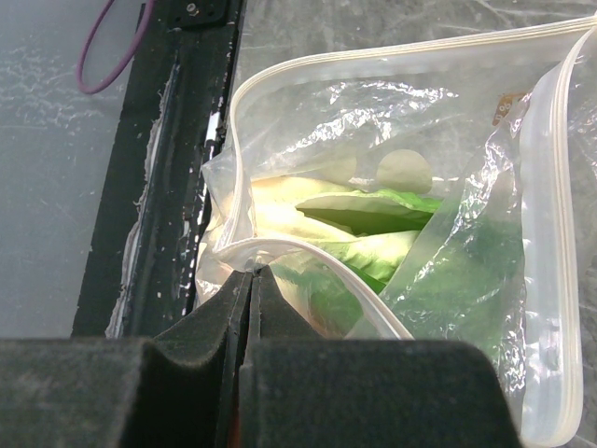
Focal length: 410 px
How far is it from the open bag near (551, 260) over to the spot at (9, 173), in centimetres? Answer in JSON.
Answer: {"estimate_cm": 52.4}
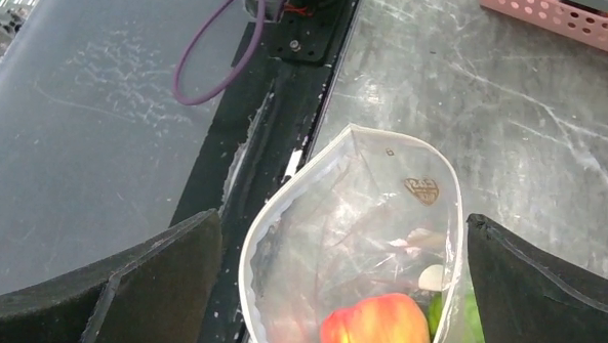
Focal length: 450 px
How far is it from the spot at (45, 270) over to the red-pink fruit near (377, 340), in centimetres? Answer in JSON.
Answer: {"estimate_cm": 39.9}
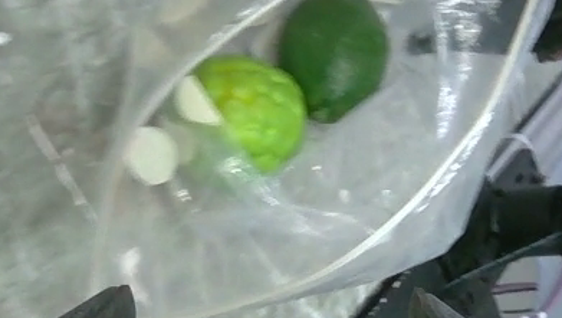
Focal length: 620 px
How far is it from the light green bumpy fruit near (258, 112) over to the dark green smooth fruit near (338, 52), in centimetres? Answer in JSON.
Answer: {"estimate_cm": 7.0}
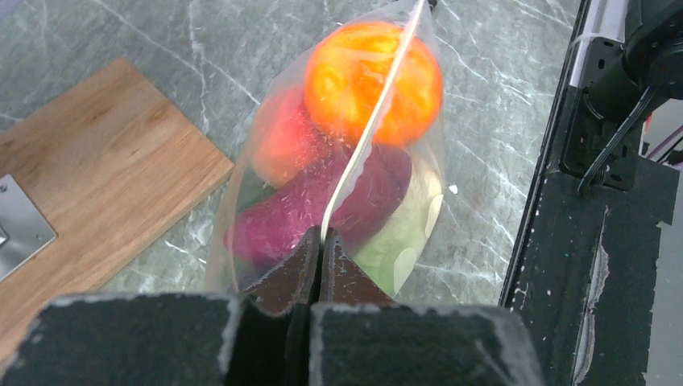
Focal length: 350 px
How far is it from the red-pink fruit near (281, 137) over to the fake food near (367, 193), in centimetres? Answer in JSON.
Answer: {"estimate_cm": 6.9}
